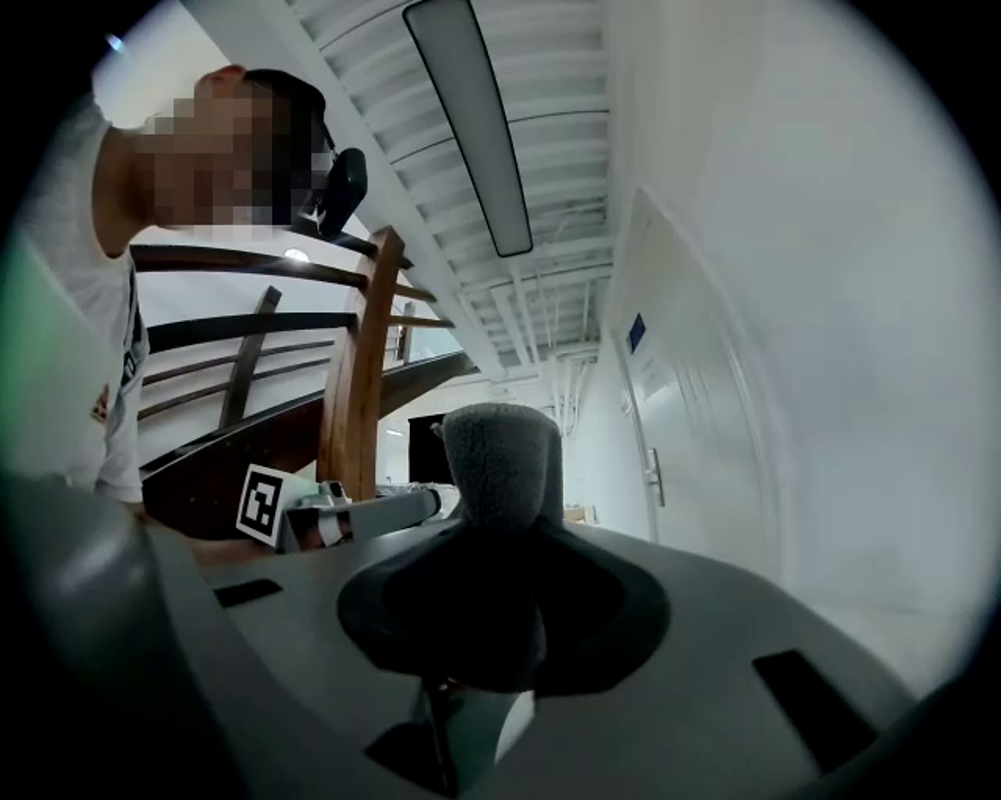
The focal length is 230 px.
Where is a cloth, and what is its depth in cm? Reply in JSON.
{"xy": [502, 460], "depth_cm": 8.9}
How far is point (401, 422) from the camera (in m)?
4.11
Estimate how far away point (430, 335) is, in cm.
419.7
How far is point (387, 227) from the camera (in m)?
1.07
